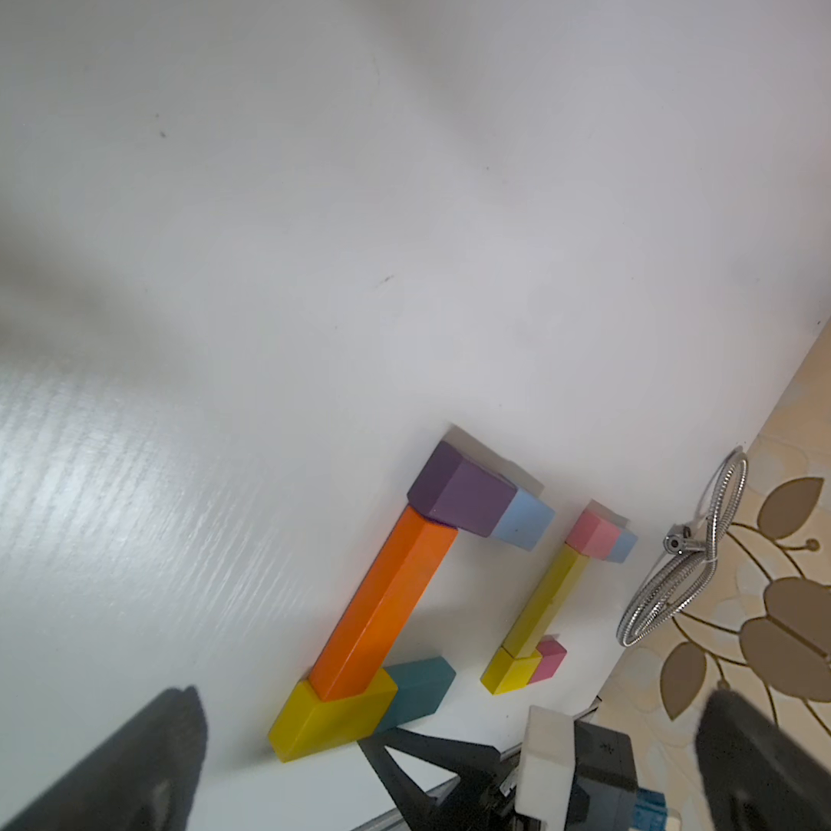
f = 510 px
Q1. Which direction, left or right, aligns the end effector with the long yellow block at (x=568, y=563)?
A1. right

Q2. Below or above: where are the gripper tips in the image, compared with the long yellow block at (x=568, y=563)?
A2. below

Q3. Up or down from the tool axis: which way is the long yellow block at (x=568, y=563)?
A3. down

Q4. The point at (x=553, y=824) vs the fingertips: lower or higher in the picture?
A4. lower

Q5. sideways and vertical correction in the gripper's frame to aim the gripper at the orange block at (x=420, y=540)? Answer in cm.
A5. 1.4 centimetres to the left, then 5.7 centimetres down

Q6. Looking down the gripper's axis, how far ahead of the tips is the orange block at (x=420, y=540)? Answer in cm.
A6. 11.9 centimetres

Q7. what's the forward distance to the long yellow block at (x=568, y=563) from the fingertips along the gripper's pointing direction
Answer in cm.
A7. 23.5 centimetres

